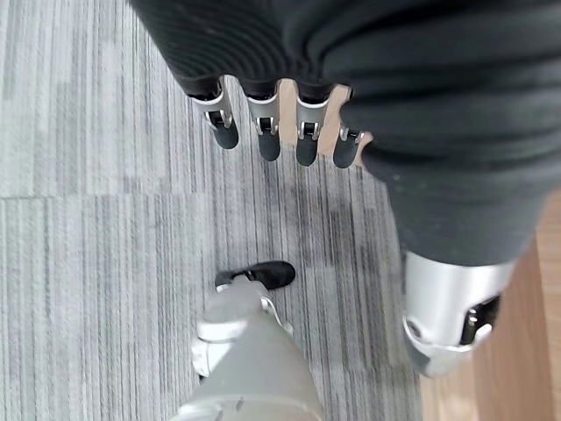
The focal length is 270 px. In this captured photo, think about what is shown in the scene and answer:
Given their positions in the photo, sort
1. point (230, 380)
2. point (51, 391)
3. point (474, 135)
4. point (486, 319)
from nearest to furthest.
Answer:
point (474, 135), point (486, 319), point (230, 380), point (51, 391)

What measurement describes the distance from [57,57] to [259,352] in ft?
2.627

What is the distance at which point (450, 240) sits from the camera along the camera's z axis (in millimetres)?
60

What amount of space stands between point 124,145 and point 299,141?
60.1 cm

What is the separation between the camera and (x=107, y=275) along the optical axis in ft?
1.952

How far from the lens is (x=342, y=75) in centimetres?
6.0

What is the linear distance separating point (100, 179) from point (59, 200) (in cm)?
9.3

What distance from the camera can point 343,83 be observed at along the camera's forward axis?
6.3 centimetres

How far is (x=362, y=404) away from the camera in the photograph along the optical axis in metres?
0.664

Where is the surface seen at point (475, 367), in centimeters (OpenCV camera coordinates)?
(44.9, 34.2, 65.8)

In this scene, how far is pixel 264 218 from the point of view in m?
0.661

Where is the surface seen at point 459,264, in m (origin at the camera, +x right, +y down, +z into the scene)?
(0.039, 0.009, 0.062)

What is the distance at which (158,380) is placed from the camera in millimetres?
591

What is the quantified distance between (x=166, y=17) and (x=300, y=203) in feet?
2.029

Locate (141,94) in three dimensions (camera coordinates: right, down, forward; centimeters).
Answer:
(-34.1, -30.6, 64.3)

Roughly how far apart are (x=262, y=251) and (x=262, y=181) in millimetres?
169

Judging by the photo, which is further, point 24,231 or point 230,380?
point 24,231

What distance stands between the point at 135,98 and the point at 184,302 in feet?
1.586

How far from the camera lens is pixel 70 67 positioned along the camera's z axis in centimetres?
62.6

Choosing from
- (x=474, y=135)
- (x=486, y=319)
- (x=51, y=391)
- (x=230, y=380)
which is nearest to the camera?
(x=474, y=135)

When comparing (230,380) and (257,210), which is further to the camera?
(257,210)

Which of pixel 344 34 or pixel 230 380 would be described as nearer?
pixel 344 34

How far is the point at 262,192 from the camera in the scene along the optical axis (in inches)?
26.21
